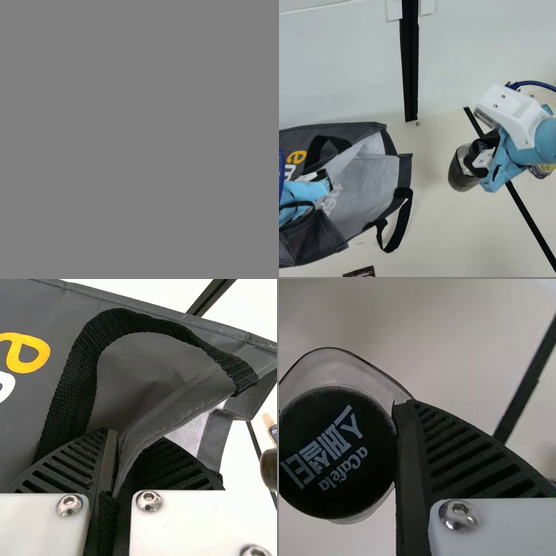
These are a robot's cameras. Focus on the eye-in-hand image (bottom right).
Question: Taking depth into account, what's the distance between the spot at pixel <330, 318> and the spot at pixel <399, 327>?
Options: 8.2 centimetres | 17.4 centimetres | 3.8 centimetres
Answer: 8.2 centimetres

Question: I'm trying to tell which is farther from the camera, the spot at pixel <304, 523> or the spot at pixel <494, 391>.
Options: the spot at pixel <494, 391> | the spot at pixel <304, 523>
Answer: the spot at pixel <494, 391>

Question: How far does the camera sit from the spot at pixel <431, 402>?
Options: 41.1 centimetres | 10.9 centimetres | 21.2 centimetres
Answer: 41.1 centimetres

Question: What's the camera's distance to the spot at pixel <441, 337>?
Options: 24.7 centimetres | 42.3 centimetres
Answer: 42.3 centimetres

